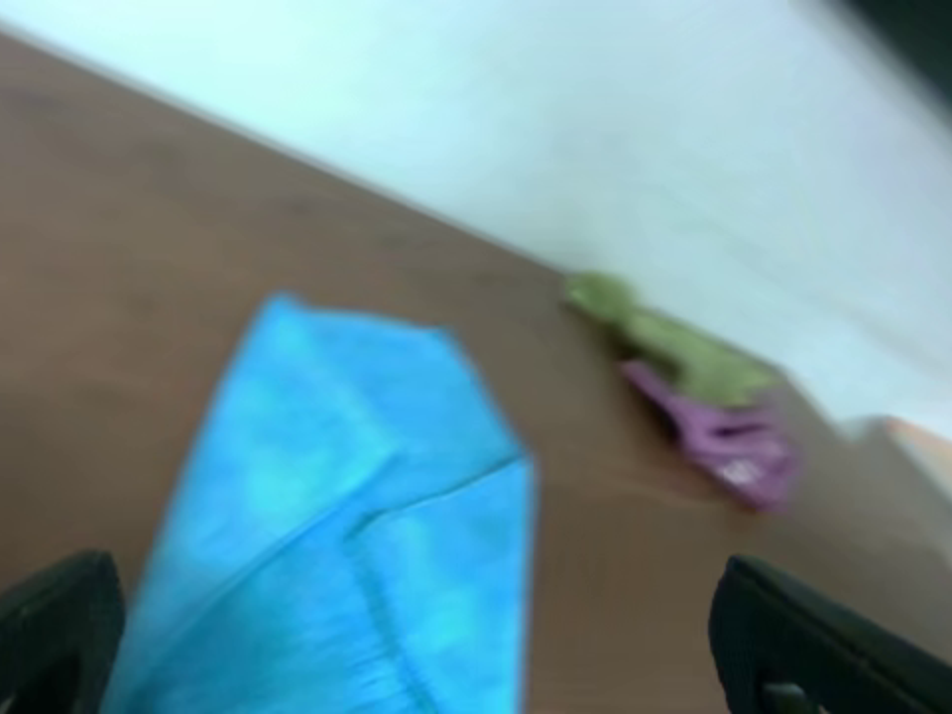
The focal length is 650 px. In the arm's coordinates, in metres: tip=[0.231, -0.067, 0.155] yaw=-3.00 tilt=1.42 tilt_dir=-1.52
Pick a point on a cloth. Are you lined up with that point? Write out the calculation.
Cloth: at (334, 588)
Where the gripper would land if lowered straight down: below the picture
Error right in the picture ≈ 0.060 m
Error up in the picture ≈ 0.117 m
Picture right, in the arm's axes = (cos(yaw), sin(yaw)) = (cos(-3.00), sin(-3.00)) = (-0.990, -0.141)
Picture up, in the arm's axes = (-sin(yaw), cos(yaw)) = (0.141, -0.990)
Move = error right × picture right + error up × picture up = 0.060 × (-0.990, -0.141) + 0.117 × (0.141, -0.990) = (-0.043, -0.124) m
Target = tip + move = (0.231, -0.067) + (-0.043, -0.124) = (0.188, -0.191) m
Length of the move = √((-0.043)² + (-0.124)²) = 0.131 m
Lined up (within 0.02 m)? 0.131 ≥ 0.02, so no
